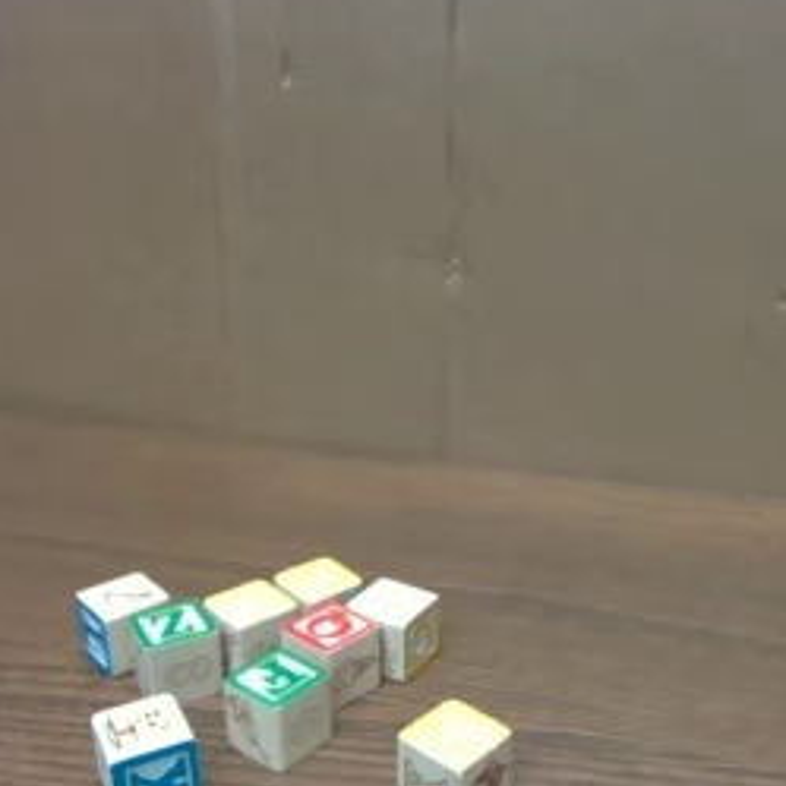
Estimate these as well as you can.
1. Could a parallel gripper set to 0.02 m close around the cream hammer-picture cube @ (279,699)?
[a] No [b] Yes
[a] No
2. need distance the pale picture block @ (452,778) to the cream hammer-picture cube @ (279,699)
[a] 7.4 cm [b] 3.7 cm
[a] 7.4 cm
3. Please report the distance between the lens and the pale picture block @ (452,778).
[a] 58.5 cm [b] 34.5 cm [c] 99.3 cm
[b] 34.5 cm
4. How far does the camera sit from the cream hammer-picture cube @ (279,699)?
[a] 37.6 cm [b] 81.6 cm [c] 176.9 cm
[a] 37.6 cm
